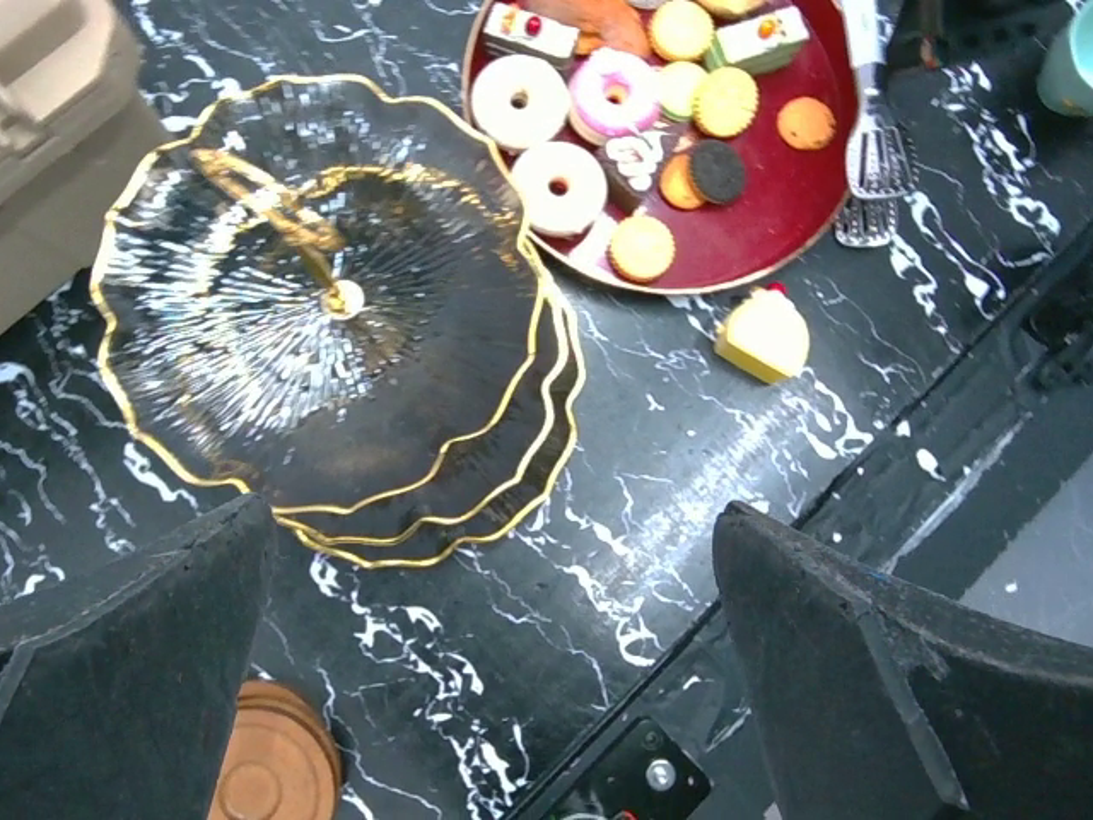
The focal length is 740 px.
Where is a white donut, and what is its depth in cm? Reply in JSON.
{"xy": [518, 89], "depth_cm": 53.1}
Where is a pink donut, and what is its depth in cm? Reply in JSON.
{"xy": [613, 81], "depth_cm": 53.3}
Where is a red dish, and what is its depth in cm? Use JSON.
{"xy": [743, 238], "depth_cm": 55.4}
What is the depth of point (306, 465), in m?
0.27
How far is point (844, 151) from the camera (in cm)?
56.3
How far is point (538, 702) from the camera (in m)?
0.52
